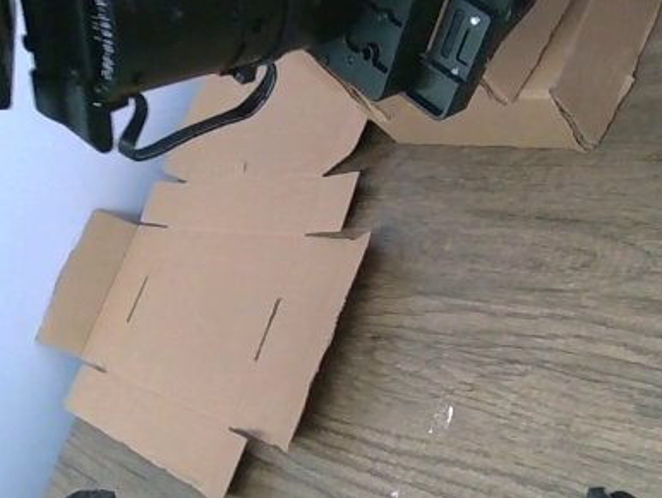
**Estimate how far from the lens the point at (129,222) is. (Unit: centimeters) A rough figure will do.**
Maybe 87cm.

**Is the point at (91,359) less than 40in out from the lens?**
Yes.

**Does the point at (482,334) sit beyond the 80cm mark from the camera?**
No.

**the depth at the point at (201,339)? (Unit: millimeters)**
The camera is 655mm from the point at (201,339).

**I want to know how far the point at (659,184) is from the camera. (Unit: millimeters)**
Somewhere near 396mm.

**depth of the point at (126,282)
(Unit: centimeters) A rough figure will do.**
81cm.

